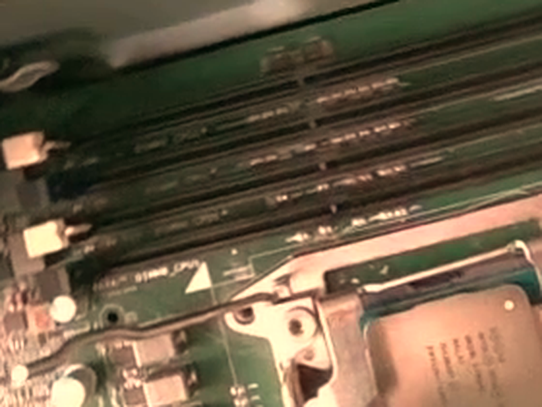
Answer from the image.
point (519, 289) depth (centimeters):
17
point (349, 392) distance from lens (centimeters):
18
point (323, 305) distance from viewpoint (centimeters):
17
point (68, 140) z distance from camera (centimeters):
19
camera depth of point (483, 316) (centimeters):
17
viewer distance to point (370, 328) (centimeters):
18
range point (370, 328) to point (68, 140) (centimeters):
9
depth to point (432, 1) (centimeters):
18
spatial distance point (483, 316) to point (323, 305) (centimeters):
4
